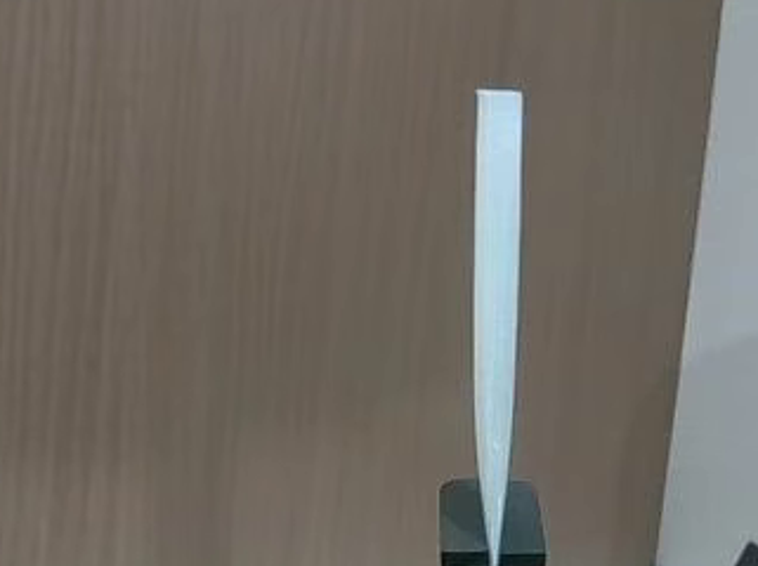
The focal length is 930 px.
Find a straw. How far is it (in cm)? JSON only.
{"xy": [499, 331], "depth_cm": 16.7}
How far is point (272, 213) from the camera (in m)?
0.382
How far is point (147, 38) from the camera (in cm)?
32.8
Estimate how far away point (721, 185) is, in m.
0.778
